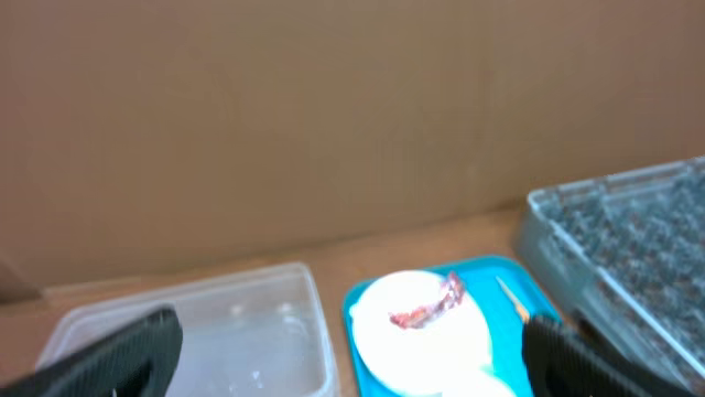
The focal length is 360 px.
Which is farther away in this picture, the spot at 583,142 or the spot at 123,216?
(A) the spot at 583,142
(B) the spot at 123,216

(A)

How far off is the spot at 438,88 from whoever took this picture?
(A) 202cm
(B) 128cm
(C) 81cm
(D) 52cm

(D)

Depth-wise, which is further back, the spot at 607,24 or the spot at 571,121?
(A) the spot at 607,24
(B) the spot at 571,121

(B)

